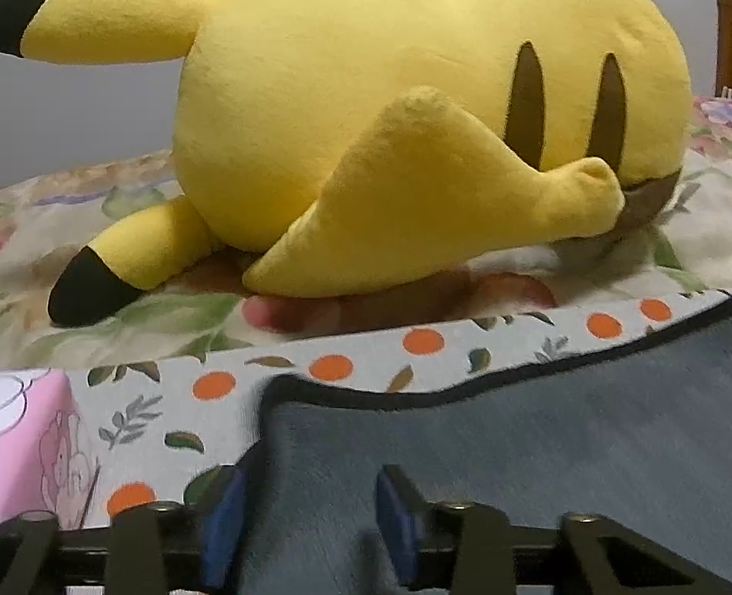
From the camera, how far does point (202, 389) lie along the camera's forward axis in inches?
10.38

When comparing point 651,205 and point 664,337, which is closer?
point 664,337

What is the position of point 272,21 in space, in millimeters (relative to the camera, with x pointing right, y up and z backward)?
(-52, 165, -311)

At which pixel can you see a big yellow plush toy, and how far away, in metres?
(424, 119), 0.247 metres

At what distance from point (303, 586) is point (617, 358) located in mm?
181

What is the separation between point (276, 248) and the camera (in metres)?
0.322

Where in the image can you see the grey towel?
(578,467)

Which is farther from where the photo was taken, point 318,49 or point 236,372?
point 318,49

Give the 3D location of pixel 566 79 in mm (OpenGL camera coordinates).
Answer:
(131, 142, -339)

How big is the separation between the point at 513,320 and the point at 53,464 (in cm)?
23.2

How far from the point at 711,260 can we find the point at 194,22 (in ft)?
1.349

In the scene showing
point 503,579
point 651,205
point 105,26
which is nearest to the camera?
point 503,579

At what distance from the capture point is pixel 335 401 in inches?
9.28

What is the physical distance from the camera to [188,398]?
0.258 metres

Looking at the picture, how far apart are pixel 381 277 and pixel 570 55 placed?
0.196 metres

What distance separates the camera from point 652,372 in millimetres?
243

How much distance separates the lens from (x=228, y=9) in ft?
1.050

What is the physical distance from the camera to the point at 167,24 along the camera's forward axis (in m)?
0.315

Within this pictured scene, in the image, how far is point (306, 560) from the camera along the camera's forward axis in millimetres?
166
